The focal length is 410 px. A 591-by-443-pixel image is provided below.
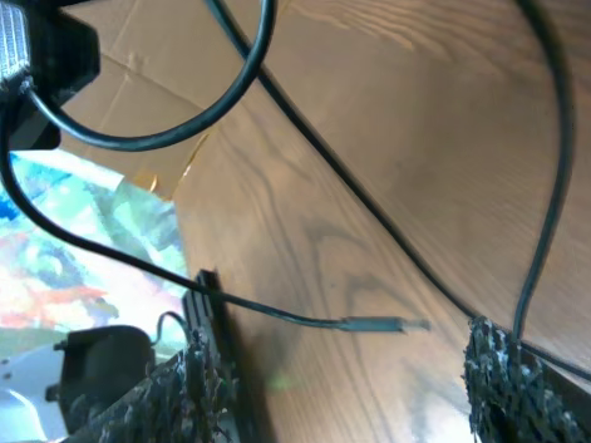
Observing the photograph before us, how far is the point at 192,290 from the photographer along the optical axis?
0.589m

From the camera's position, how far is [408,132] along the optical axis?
14.98 inches

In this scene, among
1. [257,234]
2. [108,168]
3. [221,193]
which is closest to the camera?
[257,234]

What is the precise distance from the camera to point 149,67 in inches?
30.59

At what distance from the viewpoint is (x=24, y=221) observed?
2.802 feet

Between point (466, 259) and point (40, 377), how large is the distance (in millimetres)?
339

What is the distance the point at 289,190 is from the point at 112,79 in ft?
1.524

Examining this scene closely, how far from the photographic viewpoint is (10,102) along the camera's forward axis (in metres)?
0.128

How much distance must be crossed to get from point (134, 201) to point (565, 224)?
0.841m

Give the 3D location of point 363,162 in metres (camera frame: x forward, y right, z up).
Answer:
(0.419, 0.071, 0.061)

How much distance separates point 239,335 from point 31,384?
0.213 m

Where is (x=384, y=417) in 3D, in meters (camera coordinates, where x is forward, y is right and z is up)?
(0.292, 0.065, -0.143)

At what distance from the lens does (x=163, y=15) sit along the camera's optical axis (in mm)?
739

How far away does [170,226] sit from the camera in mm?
959

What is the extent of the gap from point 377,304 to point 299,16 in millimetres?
574

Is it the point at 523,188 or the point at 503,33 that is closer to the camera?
the point at 523,188

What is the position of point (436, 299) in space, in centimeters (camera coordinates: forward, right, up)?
(29.2, 10.4, -5.7)

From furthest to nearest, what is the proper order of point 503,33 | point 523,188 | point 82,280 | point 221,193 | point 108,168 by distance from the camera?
1. point 82,280
2. point 108,168
3. point 221,193
4. point 503,33
5. point 523,188

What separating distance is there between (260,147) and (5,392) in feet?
1.426

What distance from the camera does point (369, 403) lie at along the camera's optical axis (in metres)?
0.308

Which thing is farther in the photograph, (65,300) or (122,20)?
(65,300)

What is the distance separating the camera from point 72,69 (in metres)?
0.123

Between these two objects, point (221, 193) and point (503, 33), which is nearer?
point (503, 33)
